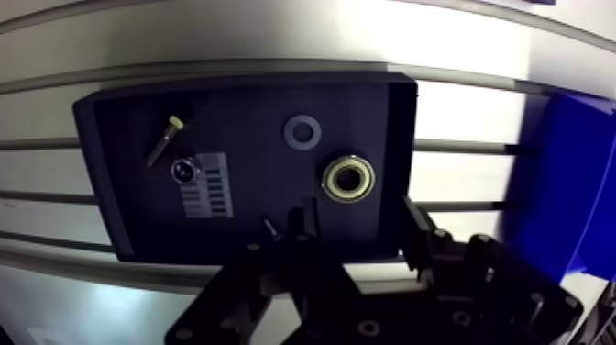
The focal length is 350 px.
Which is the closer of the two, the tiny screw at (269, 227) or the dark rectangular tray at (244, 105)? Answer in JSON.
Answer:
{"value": "dark rectangular tray"}
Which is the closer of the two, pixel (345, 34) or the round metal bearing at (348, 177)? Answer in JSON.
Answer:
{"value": "pixel (345, 34)"}
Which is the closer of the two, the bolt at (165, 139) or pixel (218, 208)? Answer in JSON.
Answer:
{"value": "bolt at (165, 139)"}
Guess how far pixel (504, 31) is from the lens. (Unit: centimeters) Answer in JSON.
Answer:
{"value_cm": 19.3}
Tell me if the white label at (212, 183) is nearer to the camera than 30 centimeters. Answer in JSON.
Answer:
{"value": true}
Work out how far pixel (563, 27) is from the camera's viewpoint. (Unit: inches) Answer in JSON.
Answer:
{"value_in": 7.6}
